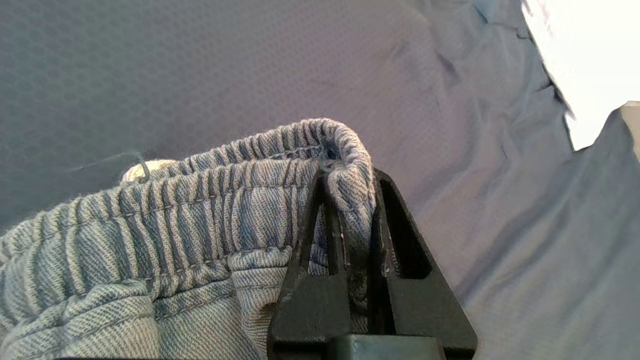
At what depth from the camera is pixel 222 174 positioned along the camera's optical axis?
0.484ft

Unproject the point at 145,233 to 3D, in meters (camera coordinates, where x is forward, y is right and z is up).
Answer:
(0.134, -0.074, -0.022)

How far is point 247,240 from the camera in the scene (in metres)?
0.145

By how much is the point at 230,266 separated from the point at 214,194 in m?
0.033

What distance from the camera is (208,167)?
5.93 inches

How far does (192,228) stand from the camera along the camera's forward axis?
14.4 centimetres

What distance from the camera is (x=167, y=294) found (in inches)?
5.53

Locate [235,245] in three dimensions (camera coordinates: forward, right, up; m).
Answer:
(0.147, -0.039, -0.029)

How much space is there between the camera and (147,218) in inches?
5.43

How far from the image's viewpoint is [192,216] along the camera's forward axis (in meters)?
0.144

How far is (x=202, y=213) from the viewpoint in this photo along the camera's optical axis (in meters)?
0.145

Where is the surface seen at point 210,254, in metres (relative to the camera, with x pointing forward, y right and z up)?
(0.147, -0.050, -0.033)

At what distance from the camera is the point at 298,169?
14.5 cm
